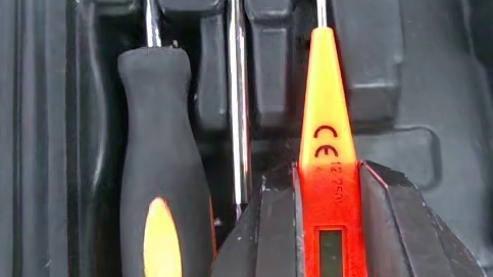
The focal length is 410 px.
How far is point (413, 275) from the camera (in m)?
0.06
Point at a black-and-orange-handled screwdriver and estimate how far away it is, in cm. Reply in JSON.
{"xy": [163, 256], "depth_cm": 9.5}
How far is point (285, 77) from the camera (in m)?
0.11
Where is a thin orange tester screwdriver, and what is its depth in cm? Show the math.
Position in the image: (325, 175)
Edge pixels: (299, 176), (358, 175)
Apparent size = √((358 - 299)² + (176 - 175)²) = 59 px
Actual size ≈ 1.4 cm
Depth = focal length · actual size / apparent size = 410 · 1.4 / 59 = 9.7 cm
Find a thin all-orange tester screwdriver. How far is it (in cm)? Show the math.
Position in the image: (329, 216)
Edge pixels: (298, 176), (358, 175)
Apparent size = √((358 - 298)² + (176 - 175)²) = 60 px
Actual size ≈ 1.4 cm
Depth = focal length · actual size / apparent size = 410 · 1.4 / 60 = 9.6 cm
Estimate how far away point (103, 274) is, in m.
0.10
